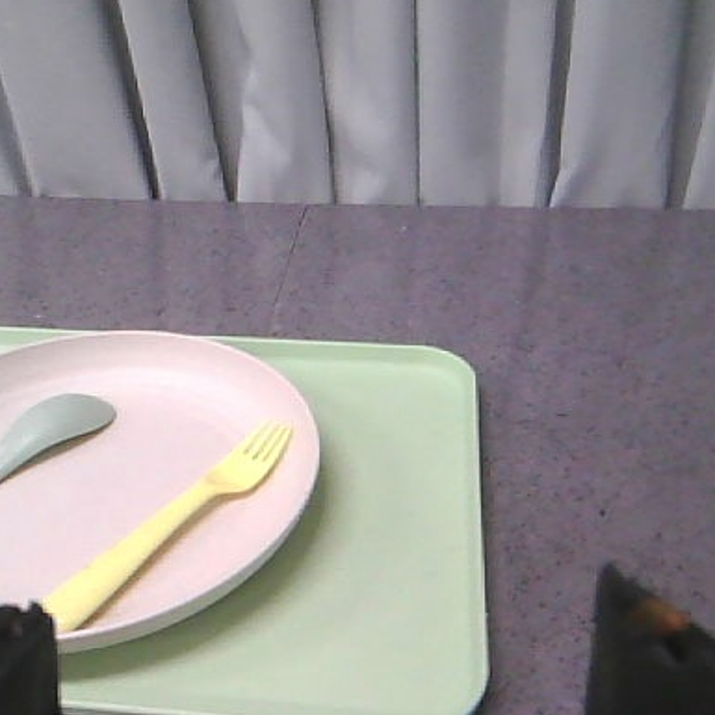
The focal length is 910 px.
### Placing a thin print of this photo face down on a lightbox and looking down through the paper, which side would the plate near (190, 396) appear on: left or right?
right

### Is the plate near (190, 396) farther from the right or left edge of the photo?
right

